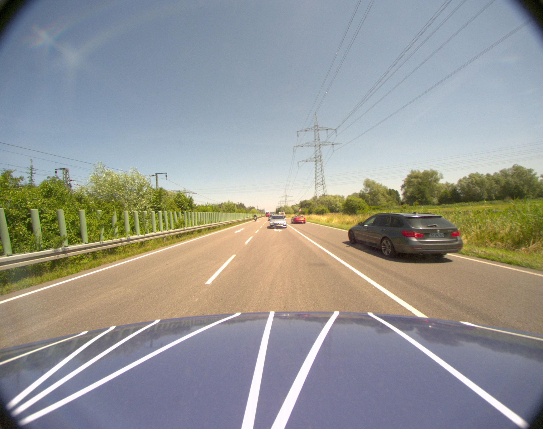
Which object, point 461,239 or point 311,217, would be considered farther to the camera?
point 311,217

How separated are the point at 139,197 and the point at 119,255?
731 centimetres

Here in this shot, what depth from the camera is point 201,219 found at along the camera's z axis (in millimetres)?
18099

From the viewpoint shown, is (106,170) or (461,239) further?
(106,170)

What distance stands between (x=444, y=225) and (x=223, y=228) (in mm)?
20987

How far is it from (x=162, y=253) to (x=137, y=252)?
1.50 meters

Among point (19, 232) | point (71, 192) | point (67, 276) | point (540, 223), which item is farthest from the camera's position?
point (71, 192)

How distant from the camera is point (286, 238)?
40.7ft

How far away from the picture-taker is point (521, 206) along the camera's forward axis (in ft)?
28.9

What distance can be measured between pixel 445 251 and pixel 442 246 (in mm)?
130

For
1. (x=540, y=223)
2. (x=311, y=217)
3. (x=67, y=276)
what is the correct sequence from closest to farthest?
(x=67, y=276) < (x=540, y=223) < (x=311, y=217)

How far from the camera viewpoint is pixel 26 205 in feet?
22.9

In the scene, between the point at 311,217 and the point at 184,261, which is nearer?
the point at 184,261

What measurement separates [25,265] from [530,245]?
49.4 feet

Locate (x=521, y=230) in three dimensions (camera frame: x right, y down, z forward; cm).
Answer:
(911, 52, 698)

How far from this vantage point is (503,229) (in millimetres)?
7122

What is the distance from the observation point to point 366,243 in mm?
7561

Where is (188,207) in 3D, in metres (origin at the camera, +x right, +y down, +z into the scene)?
(-9.29, -1.02, 21.13)

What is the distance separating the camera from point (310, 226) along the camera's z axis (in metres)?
22.6

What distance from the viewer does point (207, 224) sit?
63.9ft

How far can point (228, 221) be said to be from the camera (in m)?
27.0

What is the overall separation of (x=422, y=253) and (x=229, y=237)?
39.5 feet

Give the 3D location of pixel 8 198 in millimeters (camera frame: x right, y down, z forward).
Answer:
(-9552, -672, 6894)
